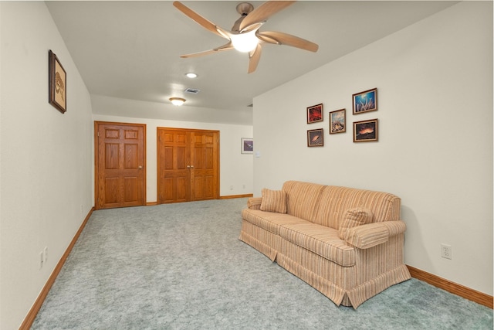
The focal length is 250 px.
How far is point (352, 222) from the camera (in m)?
2.176
